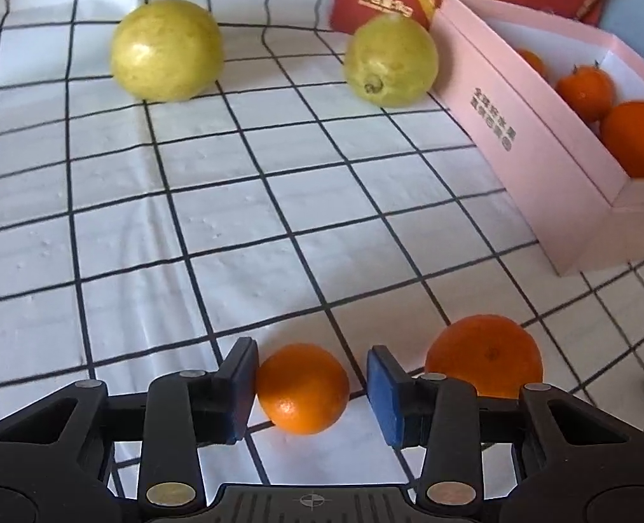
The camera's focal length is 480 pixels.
(1) For this image, is the camera closer to the spot at column 532, row 438 or not, when compared with the spot at column 399, row 286? Reply YES or NO.
Solution: YES
(2) As seen in the photo, which lies farther from the camera: the spot at column 177, row 243 or the spot at column 442, row 223? Answer in a sentence.
Solution: From the camera's viewpoint, the farther of the spot at column 177, row 243 and the spot at column 442, row 223 is the spot at column 442, row 223.
(3) What is the distance between the camera and the spot at column 625, row 229? Answer in a sentence.
Solution: The z-distance from the camera to the spot at column 625, row 229 is 8 inches.
(4) Next, the distance between the spot at column 532, row 438 and the spot at column 409, row 291. Reply in plain English.
Solution: Straight-line distance, the spot at column 532, row 438 to the spot at column 409, row 291: 5 inches.
(5) Depth reading at the spot at column 409, row 291? Answer in a sentence.
Solution: The depth of the spot at column 409, row 291 is 8 inches.
